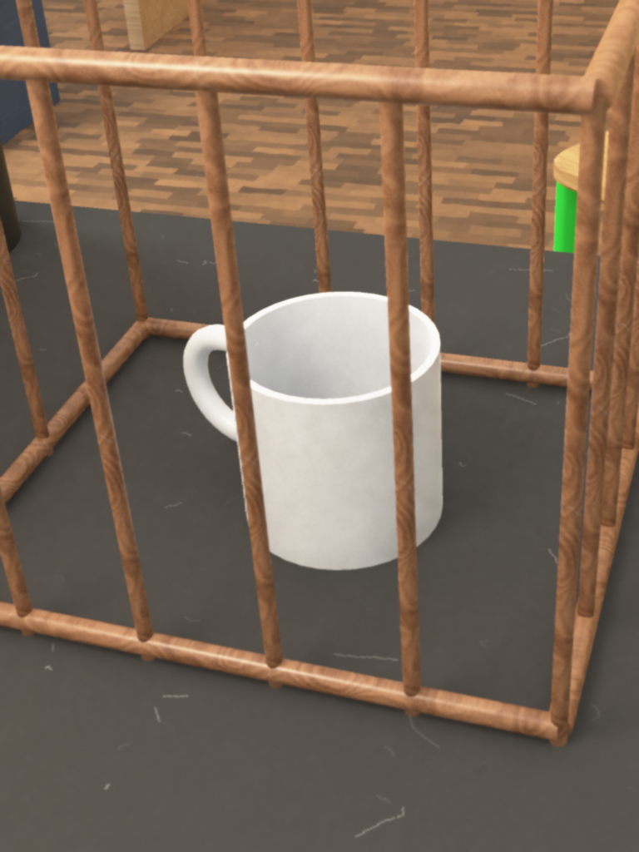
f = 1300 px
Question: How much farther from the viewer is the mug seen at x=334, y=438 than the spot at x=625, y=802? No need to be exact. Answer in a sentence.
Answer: The camera's distance to the mug seen at x=334, y=438 is greater than its distance to the spot at x=625, y=802 by 6 cm.

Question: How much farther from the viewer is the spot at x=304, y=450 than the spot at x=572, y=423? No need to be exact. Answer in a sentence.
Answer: The camera's distance to the spot at x=304, y=450 is greater than its distance to the spot at x=572, y=423 by 12 cm.

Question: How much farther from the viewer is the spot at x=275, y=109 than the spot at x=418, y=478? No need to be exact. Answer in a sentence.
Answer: The camera's distance to the spot at x=275, y=109 is greater than its distance to the spot at x=418, y=478 by 256 cm.

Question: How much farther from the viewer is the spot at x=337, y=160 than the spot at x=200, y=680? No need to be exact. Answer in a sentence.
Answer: The camera's distance to the spot at x=337, y=160 is greater than its distance to the spot at x=200, y=680 by 233 cm.

